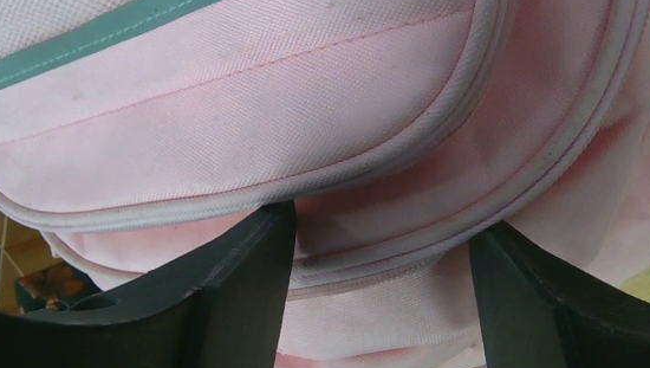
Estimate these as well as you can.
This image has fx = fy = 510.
Input: Say the depth of point (346, 223).
(A) 20.1cm (B) 29.9cm (C) 13.6cm
Output: (C) 13.6cm
Input: Tell me by how much point (636, 204) is farther from the camera than point (616, 142).
(A) 2.8cm (B) 5.7cm (C) 4.0cm (D) 8.1cm
Output: (A) 2.8cm
Input: Quick one: depth of point (611, 195)?
(A) 59.0cm (B) 6.2cm (C) 27.8cm (D) 13.1cm
Output: (D) 13.1cm
Input: Could you estimate how far point (174, 77) is from the camera?
(A) 14.0cm (B) 67.5cm (C) 30.8cm (D) 148.1cm
Output: (A) 14.0cm
Input: From where this photo was taken, how far away is point (335, 44)?
(A) 3.6cm (B) 11.5cm (C) 6.5cm (D) 2.0cm
Output: (B) 11.5cm
